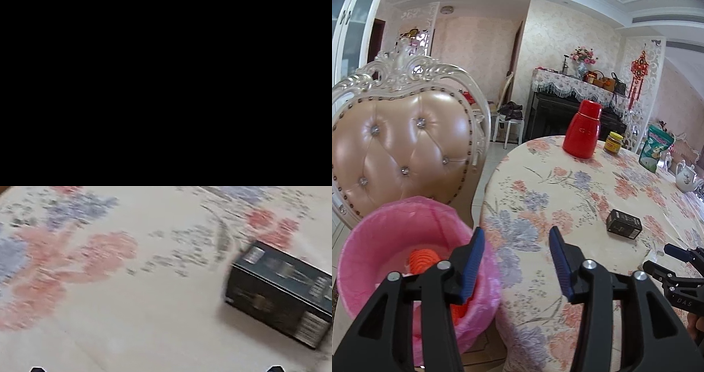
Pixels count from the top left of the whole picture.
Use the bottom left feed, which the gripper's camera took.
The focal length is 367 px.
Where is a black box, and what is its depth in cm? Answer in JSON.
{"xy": [287, 294], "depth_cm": 23.4}
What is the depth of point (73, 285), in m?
0.29
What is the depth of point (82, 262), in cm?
31.0
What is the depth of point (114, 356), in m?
0.24
